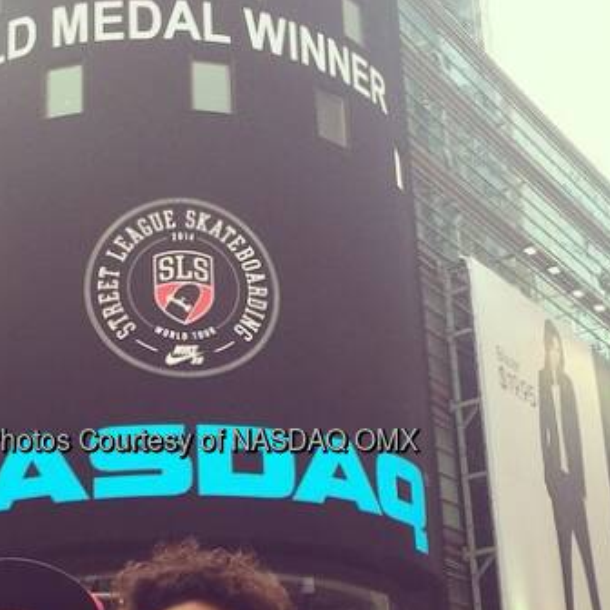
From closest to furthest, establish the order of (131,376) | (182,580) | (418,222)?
(182,580) → (131,376) → (418,222)

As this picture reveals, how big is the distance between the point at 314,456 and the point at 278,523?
7.36ft

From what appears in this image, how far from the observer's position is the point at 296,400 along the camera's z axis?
127ft

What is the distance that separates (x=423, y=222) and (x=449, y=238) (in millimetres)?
2250

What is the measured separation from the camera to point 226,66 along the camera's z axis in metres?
42.0

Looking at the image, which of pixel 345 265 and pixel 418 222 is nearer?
pixel 345 265

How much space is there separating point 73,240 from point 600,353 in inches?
1622

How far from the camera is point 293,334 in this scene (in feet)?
128

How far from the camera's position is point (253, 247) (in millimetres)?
39453

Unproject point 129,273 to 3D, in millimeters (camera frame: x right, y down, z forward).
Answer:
(-4773, -866, 38453)

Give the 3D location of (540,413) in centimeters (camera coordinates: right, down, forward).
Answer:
(925, 426, 5672)

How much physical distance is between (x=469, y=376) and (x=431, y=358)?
172 cm

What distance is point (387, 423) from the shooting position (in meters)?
40.7

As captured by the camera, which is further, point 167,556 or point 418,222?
point 418,222

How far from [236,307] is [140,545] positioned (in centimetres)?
689

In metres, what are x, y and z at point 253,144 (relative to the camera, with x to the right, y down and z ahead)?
(-1.50, -4.66, 41.13)

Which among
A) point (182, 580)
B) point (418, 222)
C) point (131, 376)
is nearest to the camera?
point (182, 580)

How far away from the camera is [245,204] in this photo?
39965 millimetres

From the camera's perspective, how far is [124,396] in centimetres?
3715

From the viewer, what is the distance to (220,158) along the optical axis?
133 ft

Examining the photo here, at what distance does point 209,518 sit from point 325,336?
6.42 metres

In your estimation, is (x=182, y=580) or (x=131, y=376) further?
(x=131, y=376)

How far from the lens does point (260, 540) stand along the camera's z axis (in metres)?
37.3
